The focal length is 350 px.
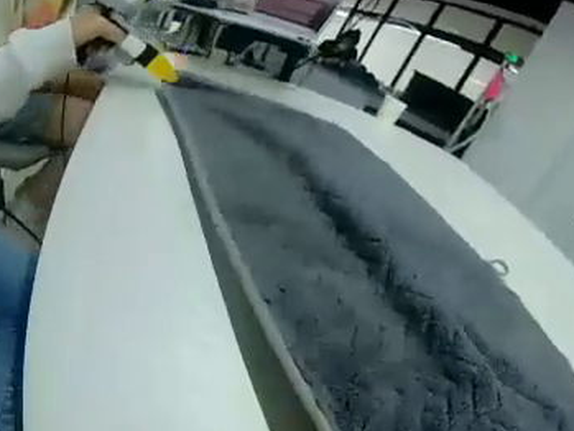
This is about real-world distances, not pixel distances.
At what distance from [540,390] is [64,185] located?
36.6 cm

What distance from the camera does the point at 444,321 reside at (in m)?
0.196

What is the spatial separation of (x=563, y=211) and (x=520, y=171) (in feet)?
1.585

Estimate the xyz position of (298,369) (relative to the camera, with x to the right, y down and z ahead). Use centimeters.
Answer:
(0.4, 6.4, 13.5)

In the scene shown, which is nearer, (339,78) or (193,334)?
(193,334)

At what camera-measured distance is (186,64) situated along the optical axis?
66.5 cm

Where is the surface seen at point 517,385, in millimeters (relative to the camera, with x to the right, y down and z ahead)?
(159, 110, 180)

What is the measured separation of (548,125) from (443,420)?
3.014 m

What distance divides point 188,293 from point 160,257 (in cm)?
2.8

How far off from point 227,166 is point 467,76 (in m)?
4.277

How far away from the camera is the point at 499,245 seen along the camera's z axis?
1.545 feet

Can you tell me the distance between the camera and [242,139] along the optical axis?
1.180ft

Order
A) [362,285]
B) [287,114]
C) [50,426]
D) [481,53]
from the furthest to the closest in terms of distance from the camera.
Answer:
[481,53]
[287,114]
[362,285]
[50,426]

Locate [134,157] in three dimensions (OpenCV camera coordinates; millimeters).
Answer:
(-119, -50, 253)

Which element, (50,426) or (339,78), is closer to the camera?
(50,426)

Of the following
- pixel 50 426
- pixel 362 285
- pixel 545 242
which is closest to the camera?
pixel 50 426

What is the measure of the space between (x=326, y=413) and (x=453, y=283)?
0.622 feet

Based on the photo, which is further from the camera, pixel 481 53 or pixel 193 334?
pixel 481 53

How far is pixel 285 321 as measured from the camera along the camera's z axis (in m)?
0.157

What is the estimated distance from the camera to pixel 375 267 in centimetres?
22.9

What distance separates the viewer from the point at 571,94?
6.649 ft

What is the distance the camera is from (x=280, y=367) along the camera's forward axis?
13.7 centimetres

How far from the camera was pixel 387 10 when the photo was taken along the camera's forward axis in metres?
4.802
